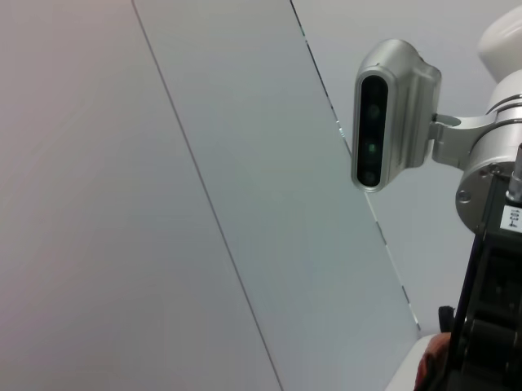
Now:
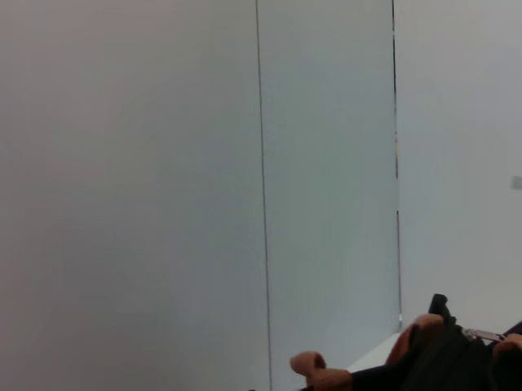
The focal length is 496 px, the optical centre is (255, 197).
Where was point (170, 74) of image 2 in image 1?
[93, 170]
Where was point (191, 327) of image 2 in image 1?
out of view
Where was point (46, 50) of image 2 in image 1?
out of view
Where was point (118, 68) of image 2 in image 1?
[34, 184]
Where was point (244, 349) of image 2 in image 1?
out of view
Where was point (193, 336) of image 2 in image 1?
out of view
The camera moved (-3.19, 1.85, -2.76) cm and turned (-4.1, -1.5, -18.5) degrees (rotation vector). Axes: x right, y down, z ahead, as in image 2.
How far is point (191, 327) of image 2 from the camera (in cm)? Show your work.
In image 1: out of view, so can't triangulate
Depth by eye ~ 50.4 cm
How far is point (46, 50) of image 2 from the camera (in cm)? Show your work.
In image 1: out of view, so can't triangulate
Depth by eye ~ 37.7 cm
